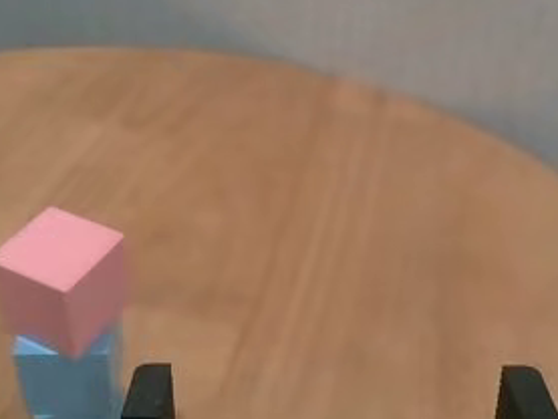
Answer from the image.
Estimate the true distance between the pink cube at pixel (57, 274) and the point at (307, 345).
about 137 millimeters
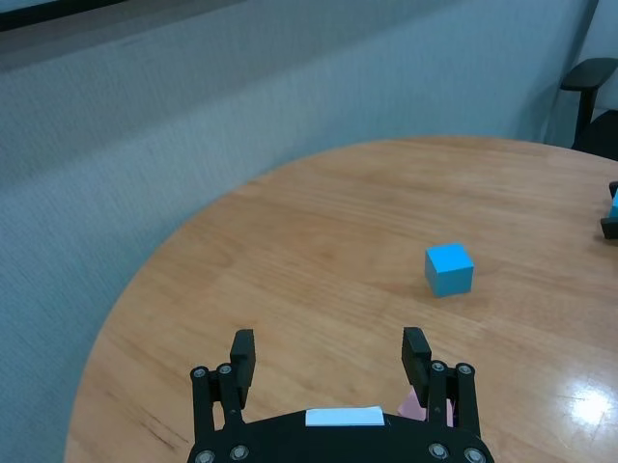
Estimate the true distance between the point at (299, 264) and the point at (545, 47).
about 1055 millimeters
